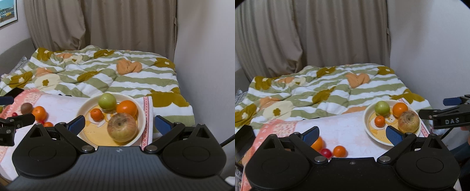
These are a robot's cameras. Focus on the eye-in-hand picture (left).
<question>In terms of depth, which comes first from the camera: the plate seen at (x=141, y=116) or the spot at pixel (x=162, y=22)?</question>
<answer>That would be the plate seen at (x=141, y=116).</answer>
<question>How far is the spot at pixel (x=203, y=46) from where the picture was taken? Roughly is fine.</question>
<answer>Maybe 55 cm.</answer>
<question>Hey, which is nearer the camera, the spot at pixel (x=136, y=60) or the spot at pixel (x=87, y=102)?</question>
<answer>Looks like the spot at pixel (x=87, y=102).</answer>
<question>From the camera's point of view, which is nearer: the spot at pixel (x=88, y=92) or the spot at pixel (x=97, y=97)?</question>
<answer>The spot at pixel (x=97, y=97), by the look of it.</answer>
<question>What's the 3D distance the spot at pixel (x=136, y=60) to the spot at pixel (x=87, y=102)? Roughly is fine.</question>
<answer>Around 81 cm, point to point.</answer>
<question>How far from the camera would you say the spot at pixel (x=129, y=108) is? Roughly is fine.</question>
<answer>About 29 cm.</answer>
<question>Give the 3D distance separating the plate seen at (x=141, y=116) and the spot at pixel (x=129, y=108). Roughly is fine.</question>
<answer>It comes to 4 cm.</answer>
